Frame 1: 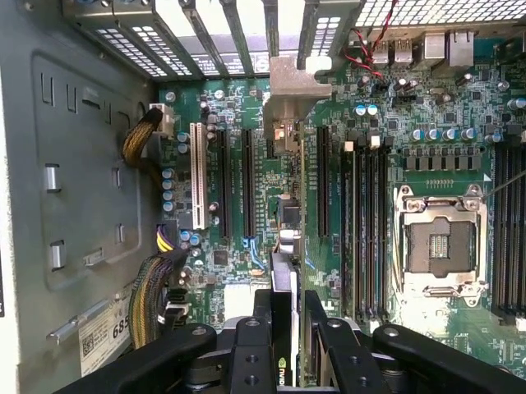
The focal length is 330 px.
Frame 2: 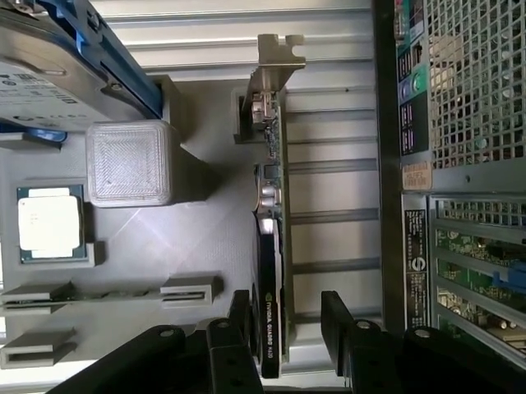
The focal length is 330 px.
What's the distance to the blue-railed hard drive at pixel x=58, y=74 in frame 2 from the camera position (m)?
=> Roughly 0.136 metres from the viewpoint.
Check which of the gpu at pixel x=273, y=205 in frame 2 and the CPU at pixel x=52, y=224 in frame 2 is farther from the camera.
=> The CPU is the farther one.
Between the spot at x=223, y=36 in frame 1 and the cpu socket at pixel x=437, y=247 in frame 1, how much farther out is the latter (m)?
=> It's 0.073 metres deeper.
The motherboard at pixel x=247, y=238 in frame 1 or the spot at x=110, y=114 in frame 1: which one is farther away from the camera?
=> The motherboard at pixel x=247, y=238 in frame 1 is deeper.
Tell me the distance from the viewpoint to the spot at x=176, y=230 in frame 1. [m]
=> Maybe 0.273 metres.
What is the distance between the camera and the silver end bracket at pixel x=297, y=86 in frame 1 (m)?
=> Roughly 0.131 metres from the viewpoint.
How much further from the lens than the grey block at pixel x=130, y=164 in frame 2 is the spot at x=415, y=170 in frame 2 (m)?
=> My estimate is 0.108 metres.
